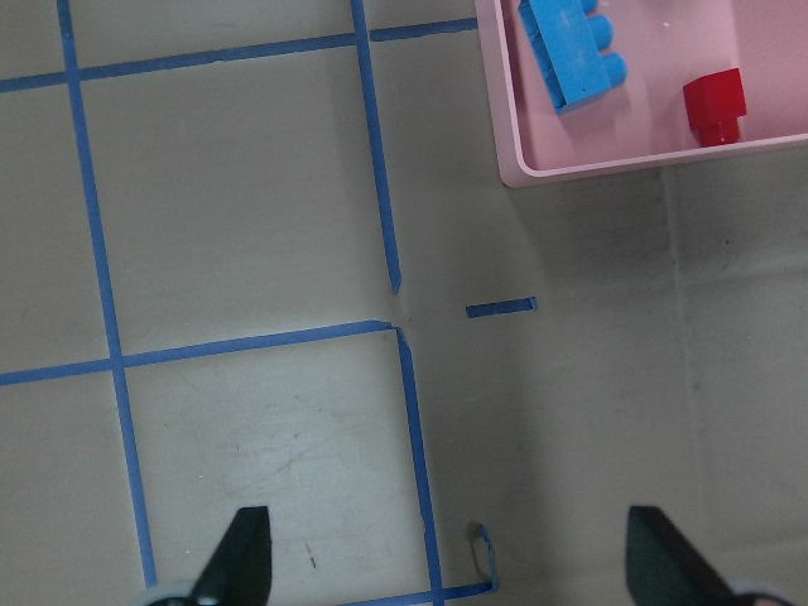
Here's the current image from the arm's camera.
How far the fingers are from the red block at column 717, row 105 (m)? 0.440
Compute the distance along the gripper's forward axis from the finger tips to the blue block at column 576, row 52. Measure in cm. 32.6
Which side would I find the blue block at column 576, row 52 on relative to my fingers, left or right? right
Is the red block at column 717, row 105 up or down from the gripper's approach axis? up
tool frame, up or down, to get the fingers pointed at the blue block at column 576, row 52 up
